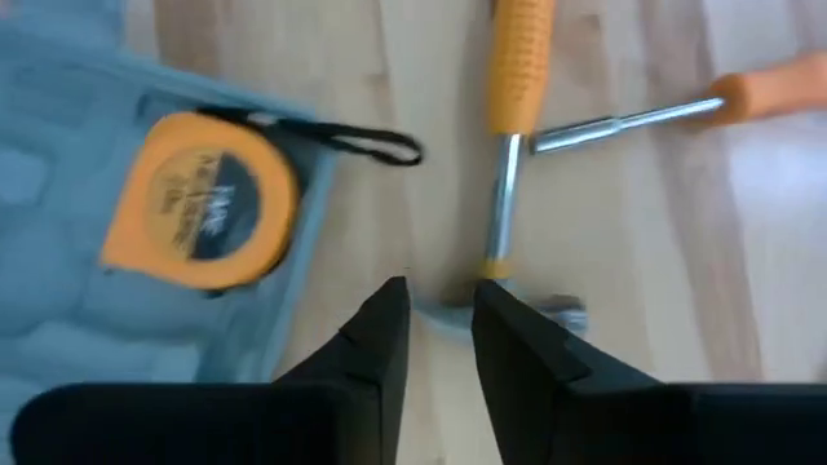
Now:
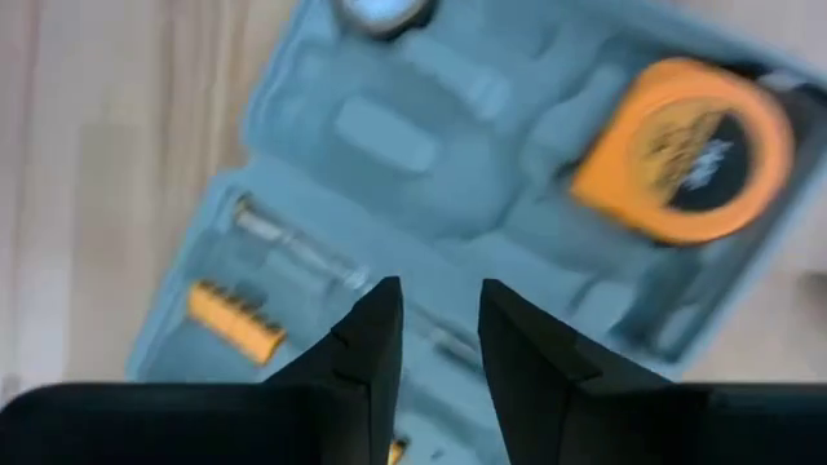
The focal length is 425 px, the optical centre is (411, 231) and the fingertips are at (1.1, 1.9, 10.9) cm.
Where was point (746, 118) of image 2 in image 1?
[242, 158]
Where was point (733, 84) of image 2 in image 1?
[225, 129]
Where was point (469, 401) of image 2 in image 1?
out of view
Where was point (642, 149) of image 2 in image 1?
[157, 205]
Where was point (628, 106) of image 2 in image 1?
[138, 165]
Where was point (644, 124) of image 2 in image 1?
[153, 181]
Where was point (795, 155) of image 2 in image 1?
[295, 185]
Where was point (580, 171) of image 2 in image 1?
[106, 238]
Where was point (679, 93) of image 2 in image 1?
[179, 145]
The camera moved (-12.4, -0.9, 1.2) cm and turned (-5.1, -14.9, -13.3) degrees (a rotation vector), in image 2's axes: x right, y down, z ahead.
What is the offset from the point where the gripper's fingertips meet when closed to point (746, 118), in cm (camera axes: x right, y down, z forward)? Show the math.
Match in image 1: (242, 158)
Lens distortion: small
Without the rotation = (242, 158) rotated by (5.1, 14.9, 13.3) degrees = (382, 101)
Disparity in x = 382 - 746 = -364 px
Pixels from centre = 382 - 411 = -29 px
Depth = (focal length × move right - pixels from centre × move ahead) / disparity = (425 × (-12.4) - (-29) × 1.2) / (-364) = (-5270 - (-34.8)) / (-364) = -5235.2 / (-364) = 14.4 cm
Right of the camera ≈ 11.6 cm
Down from the camera ≈ -3.9 cm
From the fingertips = (right, down, depth) - fingertips = (11.6, -3.9, 14.4) - (1.1, 1.9, 10.9) = (10.5, -5.8, 3.5) cm
Would closing now pinch that exact spot? no
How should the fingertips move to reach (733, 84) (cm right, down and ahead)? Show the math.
Match in image 1: (225, 129)
Lens distortion: small
Without the rotation = (225, 129) rotated by (5.1, 14.9, 13.3) degrees = (372, 70)
Disparity in x = 372 - 733 = -361 px
Pixels from centre = 372 - 411 = -39 px
Depth = (focal length × move right - pixels from centre × move ahead) / disparity = (425 × (-12.4) - (-39) × 1.2) / (-361) = (-5270 - (-46.8)) / (-361) = -5223.2 / (-361) = 14.5 cm
Right of the camera ≈ 11.2 cm
Down from the camera ≈ -5.1 cm
From the fingertips = (right, down, depth) - fingertips = (11.2, -5.1, 14.5) - (1.1, 1.9, 10.9) = (10.1, -7.0, 3.6) cm
Would closing now pinch that exact spot? no
